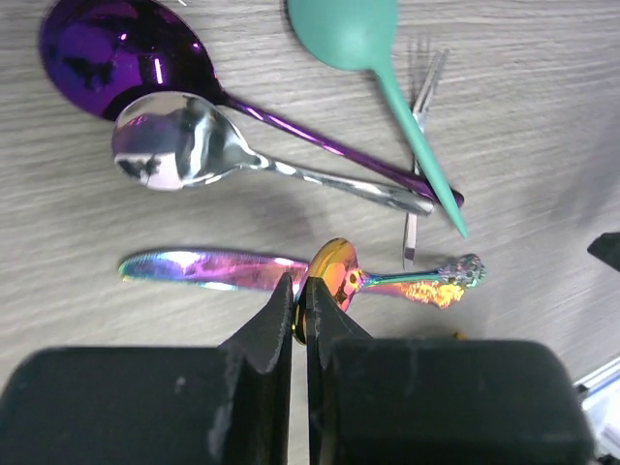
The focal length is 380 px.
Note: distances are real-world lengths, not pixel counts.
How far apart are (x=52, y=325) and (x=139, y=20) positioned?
0.126 metres

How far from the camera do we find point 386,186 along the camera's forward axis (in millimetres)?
198

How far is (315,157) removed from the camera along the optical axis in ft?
0.575

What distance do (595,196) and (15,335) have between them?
391 mm

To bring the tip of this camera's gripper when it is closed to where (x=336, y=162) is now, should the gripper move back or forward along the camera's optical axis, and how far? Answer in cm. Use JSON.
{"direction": "forward", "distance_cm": 3.2}

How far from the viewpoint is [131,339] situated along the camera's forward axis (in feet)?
0.582

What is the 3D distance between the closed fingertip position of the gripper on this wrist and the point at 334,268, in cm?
1.4

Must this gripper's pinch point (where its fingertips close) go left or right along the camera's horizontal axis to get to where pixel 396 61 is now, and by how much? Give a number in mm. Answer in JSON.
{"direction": "right", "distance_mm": 42}

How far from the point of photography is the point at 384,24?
14.3cm

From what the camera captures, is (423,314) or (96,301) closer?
(96,301)

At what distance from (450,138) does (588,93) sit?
0.373ft

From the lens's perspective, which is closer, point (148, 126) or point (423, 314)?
point (148, 126)

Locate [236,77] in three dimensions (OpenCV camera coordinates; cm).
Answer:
(-2.8, -5.9, 14.4)

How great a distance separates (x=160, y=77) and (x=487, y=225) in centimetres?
22.3

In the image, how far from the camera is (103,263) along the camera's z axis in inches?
6.09

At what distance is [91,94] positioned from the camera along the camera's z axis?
0.371 ft

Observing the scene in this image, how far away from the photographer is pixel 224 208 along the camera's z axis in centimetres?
16.7

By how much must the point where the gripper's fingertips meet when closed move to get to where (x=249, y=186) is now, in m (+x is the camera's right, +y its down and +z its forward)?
(-0.024, -0.039, 0.018)

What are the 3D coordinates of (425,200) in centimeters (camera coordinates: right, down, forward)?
(6.5, -2.0, 21.5)

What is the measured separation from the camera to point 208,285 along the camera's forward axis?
0.179 m

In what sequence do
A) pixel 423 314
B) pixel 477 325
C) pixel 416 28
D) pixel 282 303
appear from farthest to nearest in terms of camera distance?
pixel 477 325, pixel 423 314, pixel 416 28, pixel 282 303

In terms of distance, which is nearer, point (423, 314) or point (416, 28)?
point (416, 28)

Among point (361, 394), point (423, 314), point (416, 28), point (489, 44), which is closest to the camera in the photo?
point (361, 394)

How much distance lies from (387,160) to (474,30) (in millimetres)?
73

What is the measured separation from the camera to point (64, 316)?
15.8 cm

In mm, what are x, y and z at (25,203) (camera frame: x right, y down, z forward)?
(-101, -11, 133)

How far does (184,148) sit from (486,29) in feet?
0.517
